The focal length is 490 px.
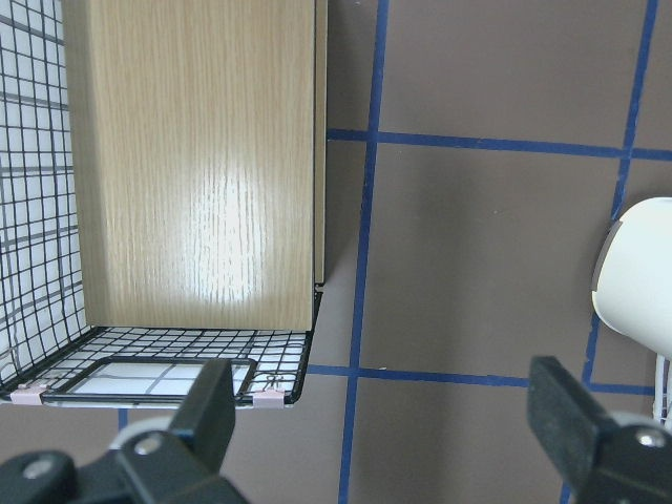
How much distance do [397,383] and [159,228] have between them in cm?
27.6

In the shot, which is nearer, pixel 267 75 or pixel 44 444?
pixel 267 75

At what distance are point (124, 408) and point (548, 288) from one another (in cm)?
44.4

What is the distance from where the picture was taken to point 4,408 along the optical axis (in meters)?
0.499

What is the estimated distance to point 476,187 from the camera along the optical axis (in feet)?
1.550

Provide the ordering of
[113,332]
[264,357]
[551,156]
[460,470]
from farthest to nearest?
1. [460,470]
2. [551,156]
3. [113,332]
4. [264,357]

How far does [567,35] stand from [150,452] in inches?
19.71

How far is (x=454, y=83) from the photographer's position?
1.514 feet

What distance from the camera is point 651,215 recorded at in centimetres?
44.7

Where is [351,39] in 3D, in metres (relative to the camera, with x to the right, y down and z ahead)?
(0.012, -0.200, 0.454)

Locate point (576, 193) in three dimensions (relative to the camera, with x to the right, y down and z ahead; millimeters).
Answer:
(231, -59, 472)

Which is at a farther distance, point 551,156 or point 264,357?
point 551,156

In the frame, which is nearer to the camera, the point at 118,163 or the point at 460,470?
the point at 118,163

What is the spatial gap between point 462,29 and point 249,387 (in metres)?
0.371

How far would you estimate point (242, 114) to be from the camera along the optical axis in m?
0.387

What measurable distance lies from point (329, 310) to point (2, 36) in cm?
34.4

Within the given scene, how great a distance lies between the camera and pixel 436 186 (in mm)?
472

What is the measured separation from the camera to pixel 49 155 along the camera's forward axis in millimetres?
405

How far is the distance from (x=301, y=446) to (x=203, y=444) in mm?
414

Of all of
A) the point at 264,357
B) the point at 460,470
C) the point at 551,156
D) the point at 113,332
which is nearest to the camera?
the point at 264,357

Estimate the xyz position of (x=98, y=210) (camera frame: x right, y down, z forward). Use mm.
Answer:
(-192, -35, 388)

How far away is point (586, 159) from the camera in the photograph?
18.45 inches

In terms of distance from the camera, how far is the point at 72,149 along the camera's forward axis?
38.6 cm
